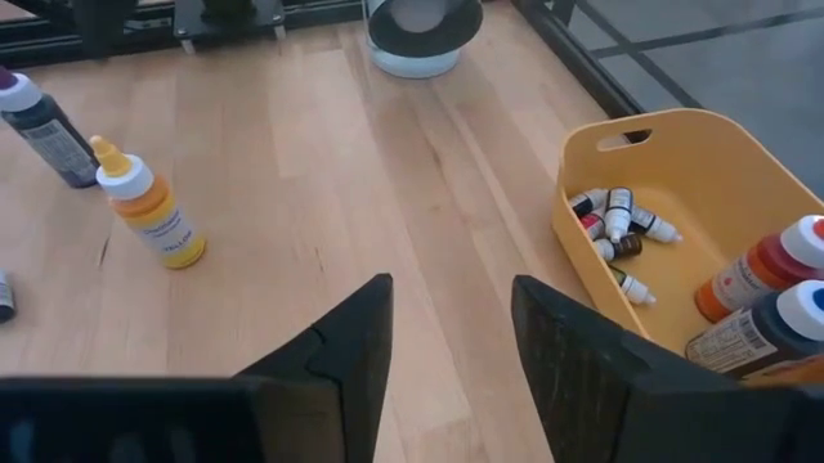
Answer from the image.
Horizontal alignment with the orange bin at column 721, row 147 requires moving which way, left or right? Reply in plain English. The orange bin at column 721, row 147 lies to the gripper's right.
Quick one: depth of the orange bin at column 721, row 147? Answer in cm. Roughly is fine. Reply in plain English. The range from the camera to the orange bin at column 721, row 147 is 32 centimetres.
